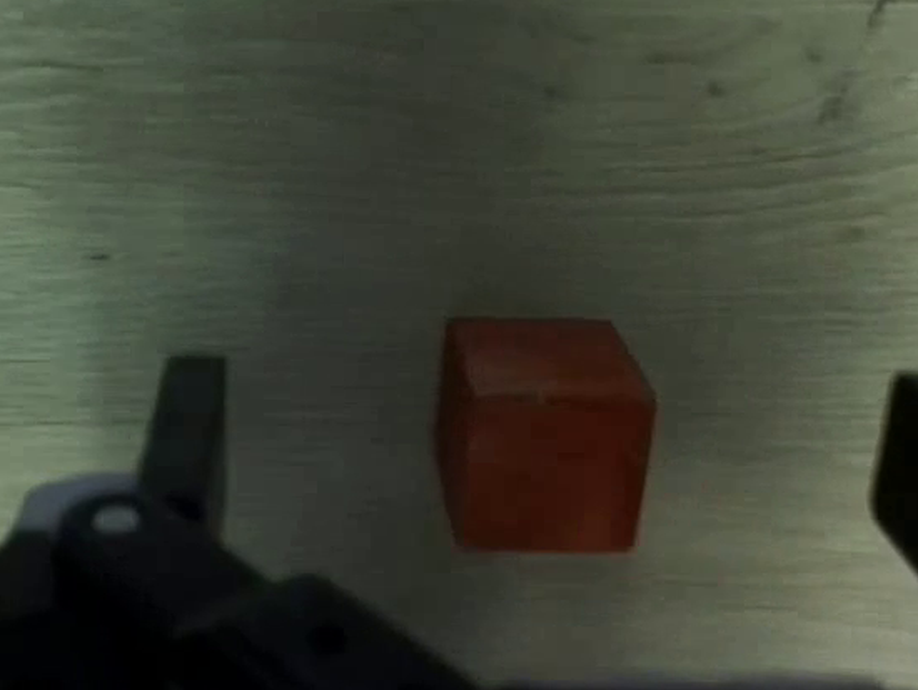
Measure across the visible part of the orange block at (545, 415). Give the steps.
Physical span ≈ 5.2 cm
Edges: (543, 551), (547, 319)
Apparent span = √((547 - 543)² + (551 - 319)²) = 232 px
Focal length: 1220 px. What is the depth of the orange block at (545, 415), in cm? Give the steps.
Depth = focal length × physical span / apparent span = 1220 × 5.2 / 232 = 27.3 cm
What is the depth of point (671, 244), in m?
0.281
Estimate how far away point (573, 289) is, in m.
0.286
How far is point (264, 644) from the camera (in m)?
0.091
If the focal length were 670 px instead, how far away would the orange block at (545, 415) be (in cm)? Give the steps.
Depth = focal length × physical span / apparent span = 670 × 5.2 / 232 = 15.0 cm
